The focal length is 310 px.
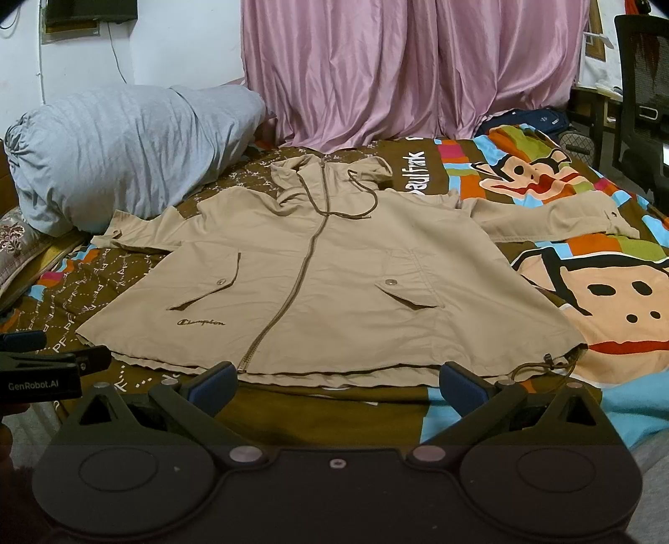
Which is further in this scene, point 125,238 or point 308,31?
point 308,31

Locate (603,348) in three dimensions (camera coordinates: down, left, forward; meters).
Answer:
(0.053, -0.238, 0.202)

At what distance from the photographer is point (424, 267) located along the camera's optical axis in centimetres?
40.7

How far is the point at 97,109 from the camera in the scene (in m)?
0.626

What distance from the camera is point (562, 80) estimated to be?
0.942 meters

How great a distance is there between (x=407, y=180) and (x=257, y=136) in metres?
1.024

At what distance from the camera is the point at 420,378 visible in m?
0.222

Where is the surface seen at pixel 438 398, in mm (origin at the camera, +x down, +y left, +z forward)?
(77, -72, 207)

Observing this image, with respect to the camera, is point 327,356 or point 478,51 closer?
point 327,356

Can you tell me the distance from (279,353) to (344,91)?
1157mm

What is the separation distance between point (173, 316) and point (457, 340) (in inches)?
13.77

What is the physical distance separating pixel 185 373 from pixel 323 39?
1374mm

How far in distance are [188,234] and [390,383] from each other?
0.545m

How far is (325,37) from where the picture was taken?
1012 millimetres

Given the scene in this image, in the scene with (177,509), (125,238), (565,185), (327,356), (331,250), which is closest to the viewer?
(177,509)

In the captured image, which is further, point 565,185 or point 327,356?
point 565,185

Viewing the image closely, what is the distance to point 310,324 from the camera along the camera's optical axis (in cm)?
32.6

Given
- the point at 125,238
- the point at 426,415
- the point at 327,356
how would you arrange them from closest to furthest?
the point at 426,415 → the point at 327,356 → the point at 125,238

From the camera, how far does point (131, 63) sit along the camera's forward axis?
48.16 inches

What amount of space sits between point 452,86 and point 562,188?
905 millimetres

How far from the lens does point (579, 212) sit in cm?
43.6

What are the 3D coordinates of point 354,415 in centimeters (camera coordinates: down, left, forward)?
(9.0, -1.2, 21.2)

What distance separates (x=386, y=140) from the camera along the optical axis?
43.82 inches
